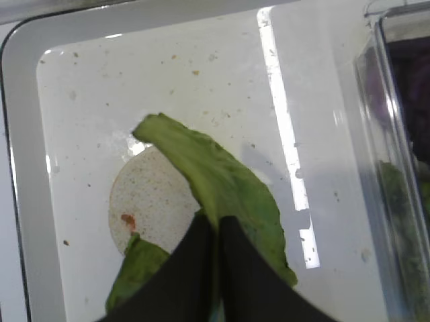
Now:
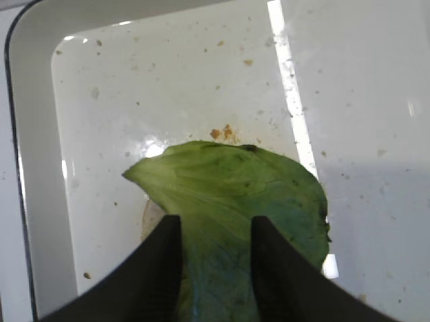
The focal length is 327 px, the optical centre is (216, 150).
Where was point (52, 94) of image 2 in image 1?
[37, 97]
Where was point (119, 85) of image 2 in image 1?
[93, 89]
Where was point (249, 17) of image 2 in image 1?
[197, 36]
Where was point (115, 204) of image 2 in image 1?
[89, 185]
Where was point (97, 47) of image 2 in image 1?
[73, 58]
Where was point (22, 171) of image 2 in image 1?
[13, 159]
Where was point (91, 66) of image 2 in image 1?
[69, 74]
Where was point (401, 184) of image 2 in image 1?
[311, 169]
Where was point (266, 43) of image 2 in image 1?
[210, 57]
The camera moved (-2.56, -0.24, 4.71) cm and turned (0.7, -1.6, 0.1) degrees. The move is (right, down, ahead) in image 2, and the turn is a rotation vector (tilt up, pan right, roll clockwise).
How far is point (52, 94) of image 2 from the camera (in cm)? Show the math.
Same point in image 1: (37, 97)
Lens distortion: small
Corrected for the turn = (37, 97) rotated by (-0.7, 1.6, -0.1) degrees = (49, 102)
Shift in y = 102 - 94 = 8 px, too small to triangulate
Depth ~ 19.3 cm
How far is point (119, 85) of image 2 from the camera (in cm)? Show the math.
Same point in image 1: (93, 89)
Lens distortion: small
Corrected for the turn = (93, 89) rotated by (-0.7, 1.6, -0.1) degrees = (103, 94)
Shift in x = 103 - 119 = -16 px
Pixels from centre = 103 - 216 = -113 px
Depth = (focal length * move right - pixels from centre * move ahead) / shift = (327 * (-2.56) - (-113) * 4.71) / (-16) = (-837.12 - (-532.23)) / (-16) = -304.89 / (-16) = 19.1 cm
